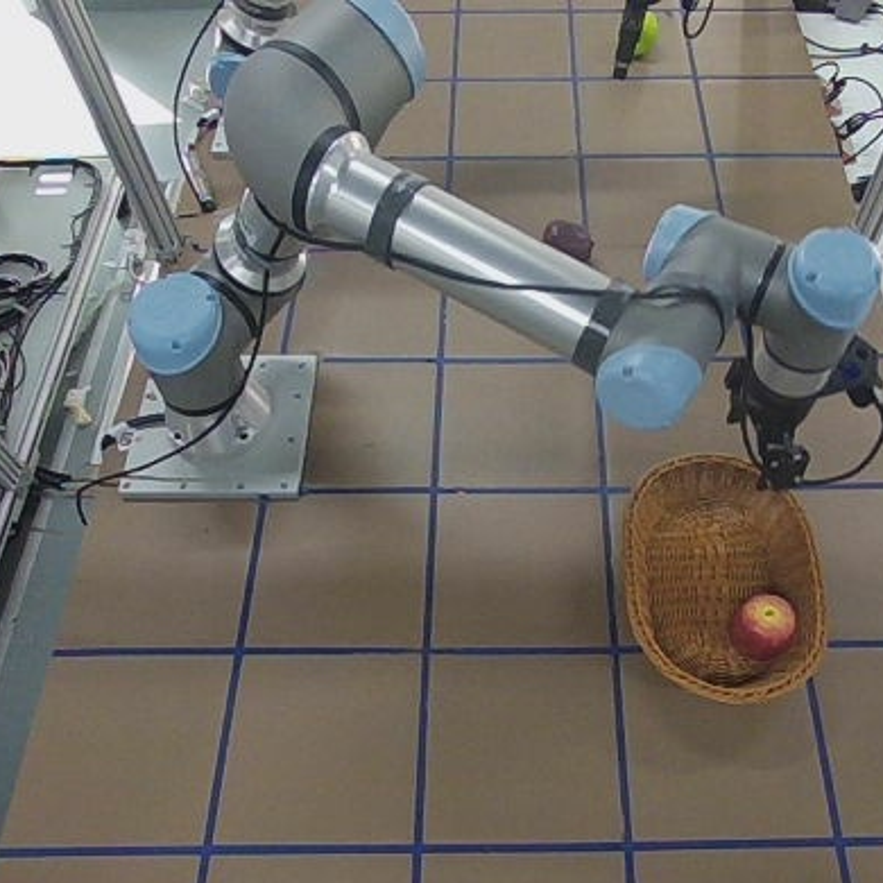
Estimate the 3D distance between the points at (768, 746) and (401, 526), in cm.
55.4
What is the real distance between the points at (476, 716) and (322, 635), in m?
0.230
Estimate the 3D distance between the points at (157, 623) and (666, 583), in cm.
66.8
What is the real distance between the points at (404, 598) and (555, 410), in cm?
37.5
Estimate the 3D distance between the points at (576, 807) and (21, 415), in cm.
181.1
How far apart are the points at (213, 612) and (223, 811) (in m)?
0.258
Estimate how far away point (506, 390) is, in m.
1.268
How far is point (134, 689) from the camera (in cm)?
103.9
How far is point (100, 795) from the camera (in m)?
0.978
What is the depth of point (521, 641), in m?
1.070
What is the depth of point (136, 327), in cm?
102.0
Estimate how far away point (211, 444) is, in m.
1.170
